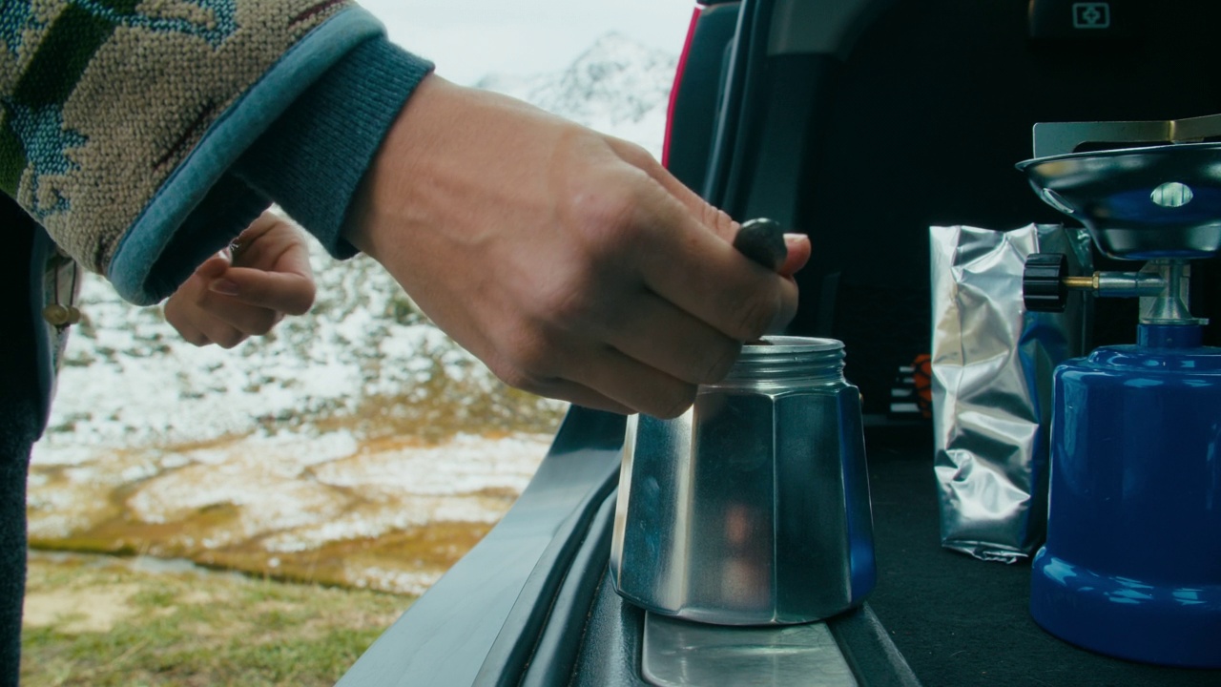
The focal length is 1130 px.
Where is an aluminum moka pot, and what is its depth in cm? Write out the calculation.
Position in the image: (750, 495)
Opposite edges: (672, 615), (842, 346)
Apparent size = sqrt((842 - 672)**2 + (615 - 346)**2) = 318 px
Actual size ~ 12.5 cm
Distance = focal length * actual size / apparent size = 1130 * 12.5 / 318 = 44.4 cm
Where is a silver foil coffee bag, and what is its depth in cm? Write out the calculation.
Position in the image: (997, 384)
Opposite edges: (989, 557), (1003, 233)
Apparent size = sqrt((1003 - 989)**2 + (557 - 233)**2) = 324 px
Actual size ~ 16.2 cm
Distance = focal length * actual size / apparent size = 1130 * 16.2 / 324 = 56.5 cm
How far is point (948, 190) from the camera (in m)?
0.729
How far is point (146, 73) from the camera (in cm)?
32.6
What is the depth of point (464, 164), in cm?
32.9
